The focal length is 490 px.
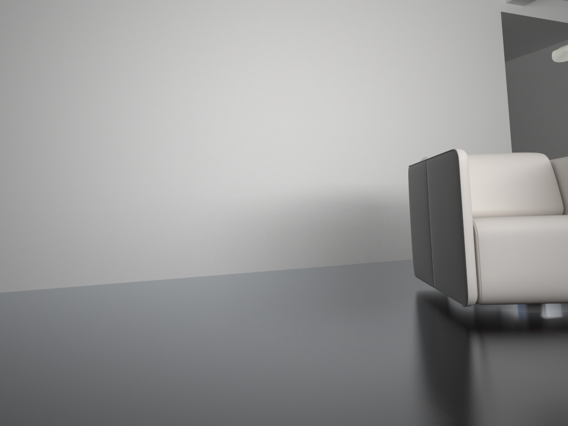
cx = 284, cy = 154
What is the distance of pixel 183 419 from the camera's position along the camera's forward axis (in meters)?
1.04

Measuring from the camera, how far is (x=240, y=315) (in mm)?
2057

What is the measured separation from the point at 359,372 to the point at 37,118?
257cm

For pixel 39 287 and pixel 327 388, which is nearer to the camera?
pixel 327 388

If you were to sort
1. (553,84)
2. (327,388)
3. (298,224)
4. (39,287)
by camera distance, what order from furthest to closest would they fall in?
(553,84) → (298,224) → (39,287) → (327,388)

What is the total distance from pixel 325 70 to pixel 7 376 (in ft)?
9.93

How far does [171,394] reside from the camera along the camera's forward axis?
119 cm

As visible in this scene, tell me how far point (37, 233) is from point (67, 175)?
0.39 metres

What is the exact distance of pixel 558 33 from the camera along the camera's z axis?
534cm

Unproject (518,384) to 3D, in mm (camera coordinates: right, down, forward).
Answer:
(573, 561, 1192)

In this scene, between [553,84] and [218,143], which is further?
[553,84]

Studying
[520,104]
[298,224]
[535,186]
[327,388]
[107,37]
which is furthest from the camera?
[520,104]

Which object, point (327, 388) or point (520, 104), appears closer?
point (327, 388)

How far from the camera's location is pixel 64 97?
3106 mm

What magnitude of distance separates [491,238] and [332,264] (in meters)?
1.96

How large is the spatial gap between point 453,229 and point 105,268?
2.17m

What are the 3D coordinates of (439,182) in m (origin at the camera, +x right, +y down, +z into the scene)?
(0.68, 0.12, 2.12)

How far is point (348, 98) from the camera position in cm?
392

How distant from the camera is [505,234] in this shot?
72.9 inches

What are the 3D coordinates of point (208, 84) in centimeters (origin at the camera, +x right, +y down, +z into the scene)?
(-54, -50, 348)

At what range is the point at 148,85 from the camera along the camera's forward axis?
332 cm

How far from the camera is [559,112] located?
5.64 m

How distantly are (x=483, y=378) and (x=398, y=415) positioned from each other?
0.34 metres
